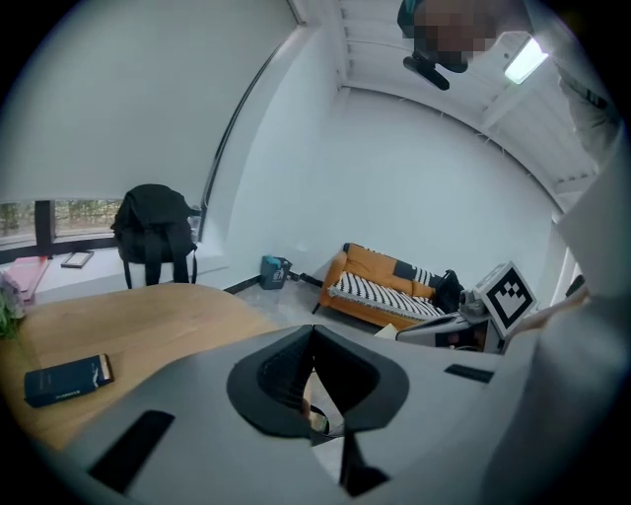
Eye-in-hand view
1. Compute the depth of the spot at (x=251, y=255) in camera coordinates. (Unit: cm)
About 118.1cm.
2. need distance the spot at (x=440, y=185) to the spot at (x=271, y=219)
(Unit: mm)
About 1889mm.
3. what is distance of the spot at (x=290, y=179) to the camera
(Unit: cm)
About 128.0cm.
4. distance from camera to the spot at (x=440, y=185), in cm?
About 131.6cm.
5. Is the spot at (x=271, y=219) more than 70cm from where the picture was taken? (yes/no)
Yes.
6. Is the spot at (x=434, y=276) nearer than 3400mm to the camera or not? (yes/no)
Yes.
